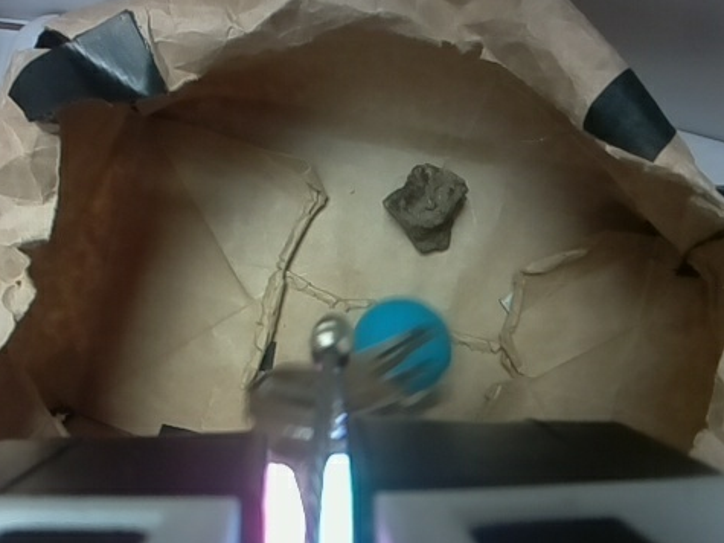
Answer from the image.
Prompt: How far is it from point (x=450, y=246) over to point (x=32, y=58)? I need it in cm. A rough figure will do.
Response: 18 centimetres

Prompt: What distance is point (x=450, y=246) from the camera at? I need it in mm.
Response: 234 millimetres

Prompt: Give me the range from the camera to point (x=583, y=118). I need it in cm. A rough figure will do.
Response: 13 centimetres

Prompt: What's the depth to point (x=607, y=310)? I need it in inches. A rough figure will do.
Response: 9 inches

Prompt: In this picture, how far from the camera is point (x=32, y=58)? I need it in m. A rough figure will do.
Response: 0.12 metres

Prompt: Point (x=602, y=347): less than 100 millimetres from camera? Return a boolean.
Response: false

